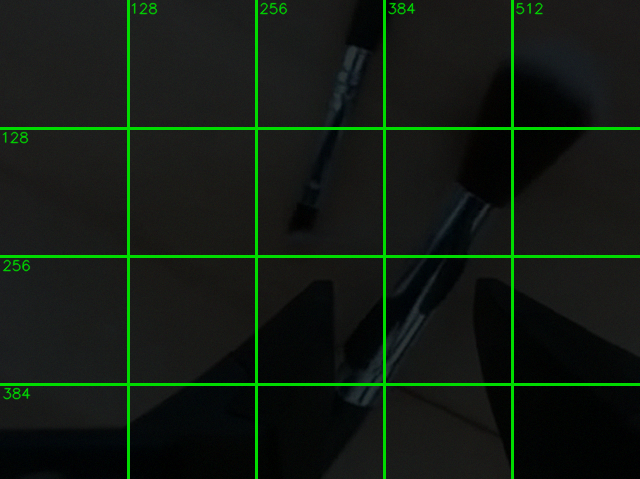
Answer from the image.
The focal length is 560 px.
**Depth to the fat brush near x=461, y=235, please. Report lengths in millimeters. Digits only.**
103

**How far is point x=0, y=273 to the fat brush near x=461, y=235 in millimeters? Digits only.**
94

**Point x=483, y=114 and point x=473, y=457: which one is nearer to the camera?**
point x=483, y=114

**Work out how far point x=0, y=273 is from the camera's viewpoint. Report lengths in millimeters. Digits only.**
120

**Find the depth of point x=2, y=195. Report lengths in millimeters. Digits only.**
114

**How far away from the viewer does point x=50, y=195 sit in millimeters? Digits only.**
113

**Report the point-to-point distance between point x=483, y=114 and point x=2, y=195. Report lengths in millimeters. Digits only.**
94

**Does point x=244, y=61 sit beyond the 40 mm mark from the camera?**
Yes.

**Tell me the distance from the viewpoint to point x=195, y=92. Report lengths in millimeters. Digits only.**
103

